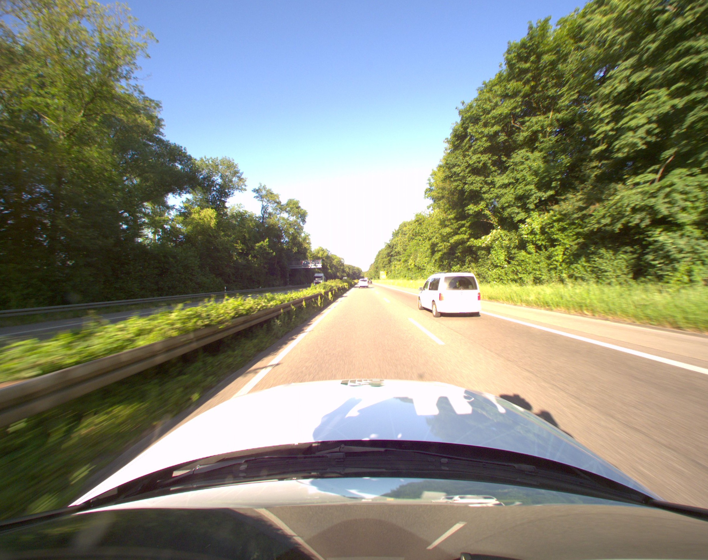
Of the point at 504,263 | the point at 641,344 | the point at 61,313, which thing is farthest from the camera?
the point at 504,263

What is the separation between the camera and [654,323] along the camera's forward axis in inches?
308

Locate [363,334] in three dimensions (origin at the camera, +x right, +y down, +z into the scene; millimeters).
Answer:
(124, 1547, 7405)

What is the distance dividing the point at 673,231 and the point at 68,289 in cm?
3128

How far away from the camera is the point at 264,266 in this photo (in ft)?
195

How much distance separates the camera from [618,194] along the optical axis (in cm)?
1108

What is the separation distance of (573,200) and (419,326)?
13.2 metres

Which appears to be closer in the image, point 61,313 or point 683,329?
point 683,329

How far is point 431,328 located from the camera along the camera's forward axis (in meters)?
8.09

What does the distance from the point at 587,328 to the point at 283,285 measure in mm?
64027

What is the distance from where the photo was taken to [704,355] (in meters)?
4.95

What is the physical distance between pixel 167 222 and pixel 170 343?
48.5 meters

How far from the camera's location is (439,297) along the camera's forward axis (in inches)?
392

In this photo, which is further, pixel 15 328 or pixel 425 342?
pixel 15 328

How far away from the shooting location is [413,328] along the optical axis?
8.13 metres

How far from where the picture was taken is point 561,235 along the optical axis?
1609 cm

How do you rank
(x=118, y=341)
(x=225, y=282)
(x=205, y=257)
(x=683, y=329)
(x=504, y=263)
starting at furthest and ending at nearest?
(x=225, y=282)
(x=205, y=257)
(x=504, y=263)
(x=683, y=329)
(x=118, y=341)

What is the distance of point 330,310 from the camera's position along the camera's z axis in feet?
43.5

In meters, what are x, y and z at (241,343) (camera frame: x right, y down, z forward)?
(-2.53, 1.38, 5.73)

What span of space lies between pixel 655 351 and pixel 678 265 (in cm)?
761

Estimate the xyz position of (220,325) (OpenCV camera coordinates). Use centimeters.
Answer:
(-256, 86, 489)

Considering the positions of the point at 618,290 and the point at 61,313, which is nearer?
the point at 618,290

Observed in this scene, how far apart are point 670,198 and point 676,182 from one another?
2.04ft
